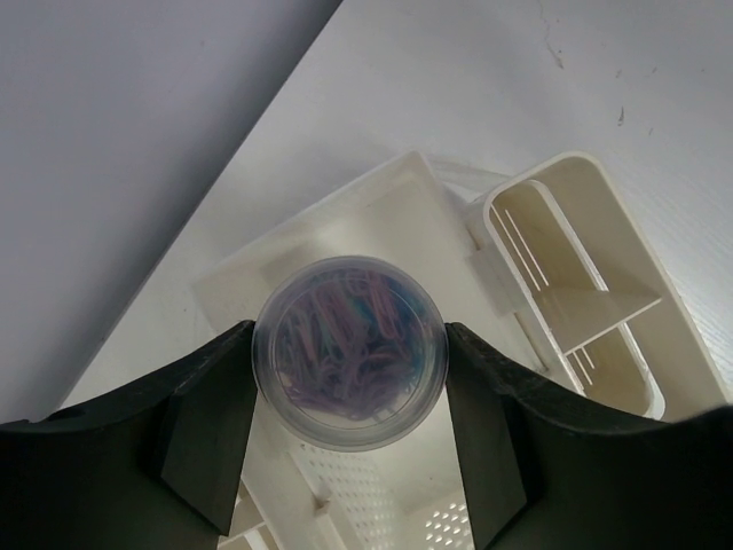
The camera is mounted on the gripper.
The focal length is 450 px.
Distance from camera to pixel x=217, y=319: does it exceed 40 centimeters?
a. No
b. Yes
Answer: a
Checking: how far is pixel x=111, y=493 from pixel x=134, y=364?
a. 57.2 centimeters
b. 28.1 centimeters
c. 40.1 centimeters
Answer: b
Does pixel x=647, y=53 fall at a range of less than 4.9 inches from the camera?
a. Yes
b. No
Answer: b
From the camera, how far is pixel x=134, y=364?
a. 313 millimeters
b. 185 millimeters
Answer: a
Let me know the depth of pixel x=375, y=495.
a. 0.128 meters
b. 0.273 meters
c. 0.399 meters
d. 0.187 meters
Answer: b
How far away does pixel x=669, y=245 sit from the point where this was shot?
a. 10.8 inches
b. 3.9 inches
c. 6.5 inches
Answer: a
